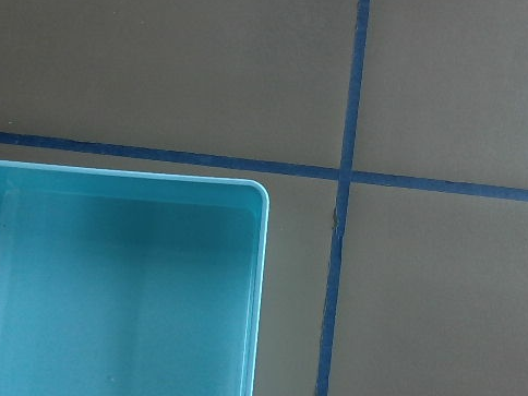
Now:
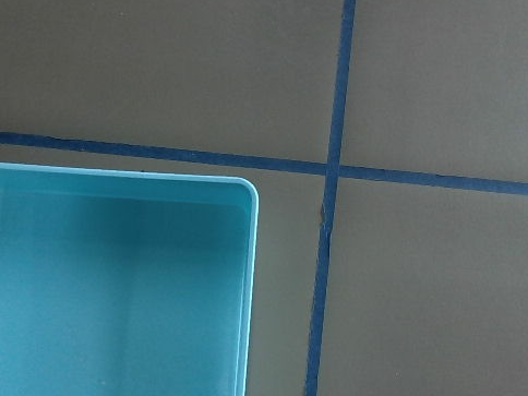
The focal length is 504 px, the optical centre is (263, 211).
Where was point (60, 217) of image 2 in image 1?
[75, 217]
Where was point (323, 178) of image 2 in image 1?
[335, 183]
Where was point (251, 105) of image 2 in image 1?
[265, 110]
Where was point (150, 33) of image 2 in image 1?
[167, 38]
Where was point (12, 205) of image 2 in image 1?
[28, 204]
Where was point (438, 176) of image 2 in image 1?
[447, 182]
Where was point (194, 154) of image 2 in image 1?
[208, 157]
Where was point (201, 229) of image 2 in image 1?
[214, 231]
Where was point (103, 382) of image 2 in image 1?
[114, 380]
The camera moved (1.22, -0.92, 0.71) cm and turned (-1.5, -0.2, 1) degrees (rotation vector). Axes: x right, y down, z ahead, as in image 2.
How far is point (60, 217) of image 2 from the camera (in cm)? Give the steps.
Same point in image 1: (75, 217)
Lens distortion: small
Without the rotation = (75, 217) rotated by (1.5, 0.2, -1) degrees = (77, 207)
Shift in x = 77 - 60 = 17 px
Pixels from centre = 77 - 263 = -186 px
Depth = (focal length · move right - pixels from centre · move ahead) / shift = (504 · 1.22 - (-186) · 0.71) / 17 = (614.88 - (-132.06)) / 17 = 746.94 / 17 = 43.9 cm
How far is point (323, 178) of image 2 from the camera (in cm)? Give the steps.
Same point in image 1: (335, 183)
Lens distortion: small
Without the rotation = (335, 183) rotated by (1.5, 0.2, -1) degrees = (336, 168)
Shift in x = 336 - 323 = 13 px
Pixels from centre = 336 - 263 = 73 px
Depth = (focal length · move right - pixels from centre · move ahead) / shift = (504 · 1.22 - 73 · 0.71) / 13 = (614.88 - 51.83) / 13 = 563.05 / 13 = 43.3 cm
